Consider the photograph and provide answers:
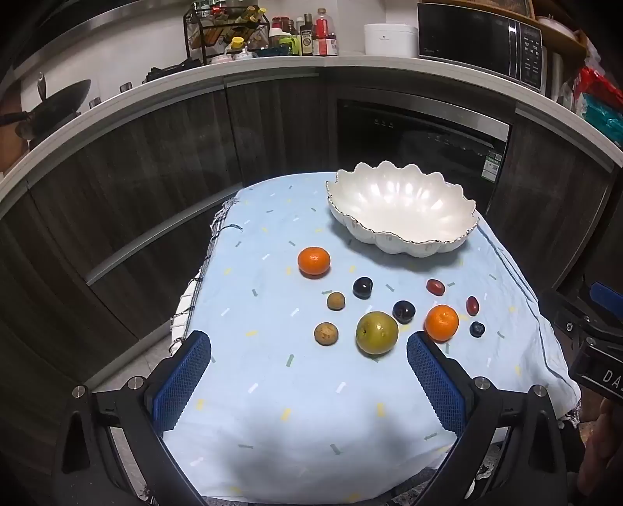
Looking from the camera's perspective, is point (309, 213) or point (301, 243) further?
point (309, 213)

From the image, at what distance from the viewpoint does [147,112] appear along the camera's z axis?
38.9 cm

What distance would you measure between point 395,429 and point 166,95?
755 millimetres

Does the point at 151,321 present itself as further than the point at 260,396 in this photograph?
Yes

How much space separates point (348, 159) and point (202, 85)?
1.919 ft

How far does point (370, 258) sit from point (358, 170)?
0.220m

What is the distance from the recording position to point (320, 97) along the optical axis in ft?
2.306

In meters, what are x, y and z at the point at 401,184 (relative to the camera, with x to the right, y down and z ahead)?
(0.210, -0.182, 0.484)

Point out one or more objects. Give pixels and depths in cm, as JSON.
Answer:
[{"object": "bench", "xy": [273, 409], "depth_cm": 22.2}, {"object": "mandarin", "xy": [441, 322], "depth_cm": 24.5}, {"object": "scalloped white bowl", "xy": [447, 222], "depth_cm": 40.8}, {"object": "green apple", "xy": [377, 333], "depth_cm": 23.7}, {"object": "blueberry", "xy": [476, 329], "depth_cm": 25.0}]

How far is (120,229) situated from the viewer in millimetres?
491

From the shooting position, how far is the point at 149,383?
6.4 centimetres

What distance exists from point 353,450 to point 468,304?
0.807ft

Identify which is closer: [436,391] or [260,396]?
[436,391]

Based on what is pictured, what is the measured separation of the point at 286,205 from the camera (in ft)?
1.625

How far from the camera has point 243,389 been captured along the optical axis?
0.782ft

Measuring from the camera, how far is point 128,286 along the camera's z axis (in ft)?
1.908

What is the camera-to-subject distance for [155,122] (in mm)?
418

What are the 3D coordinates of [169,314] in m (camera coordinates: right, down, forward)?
(-0.495, 0.172, 0.749)
